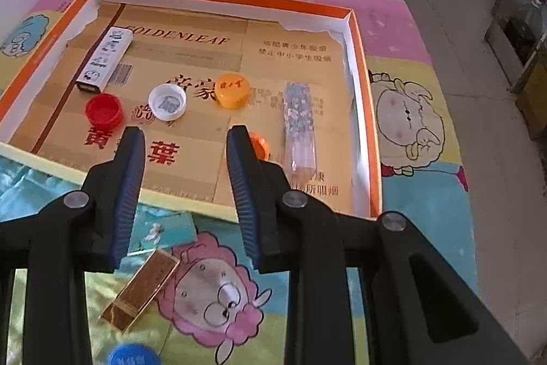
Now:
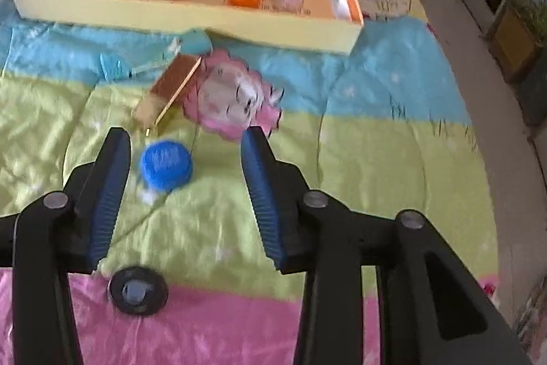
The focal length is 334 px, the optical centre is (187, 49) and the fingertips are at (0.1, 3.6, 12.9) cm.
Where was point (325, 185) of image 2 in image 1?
out of view
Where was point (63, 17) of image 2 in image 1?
[37, 165]
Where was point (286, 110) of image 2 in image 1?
[270, 313]
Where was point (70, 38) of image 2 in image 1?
[44, 194]
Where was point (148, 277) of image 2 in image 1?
out of view
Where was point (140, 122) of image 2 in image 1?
[111, 319]
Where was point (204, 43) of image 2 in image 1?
[188, 233]
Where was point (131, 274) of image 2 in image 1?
out of view
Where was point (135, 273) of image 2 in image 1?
out of view
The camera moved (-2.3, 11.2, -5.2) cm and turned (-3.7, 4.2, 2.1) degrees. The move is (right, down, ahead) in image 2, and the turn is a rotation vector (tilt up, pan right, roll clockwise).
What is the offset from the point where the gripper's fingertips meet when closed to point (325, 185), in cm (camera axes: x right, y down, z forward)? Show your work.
Match in image 1: out of view, so can't triangulate
Depth by eye ≈ 18.2 cm
Right of the camera ≈ 8.5 cm
Down from the camera ≈ 8.4 cm
From the fingertips = (right, down, depth) - fingertips = (8.5, 8.4, 18.2) - (0.1, 3.6, 12.9) = (8.4, 4.8, 5.3) cm
Would the fingertips close on that exact spot? no
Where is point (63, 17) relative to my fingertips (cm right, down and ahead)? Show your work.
Match in image 1: (37, 165)
Lens distortion: too large to triangulate
Depth by eye ≈ 28.1 cm
Right of the camera ≈ -11.0 cm
Down from the camera ≈ -2.8 cm
From the fingertips = (right, down, depth) - fingertips = (-11.0, -2.8, 28.1) - (0.1, 3.6, 12.9) = (-11.1, -6.4, 15.2) cm
Would the fingertips close on that exact spot? no
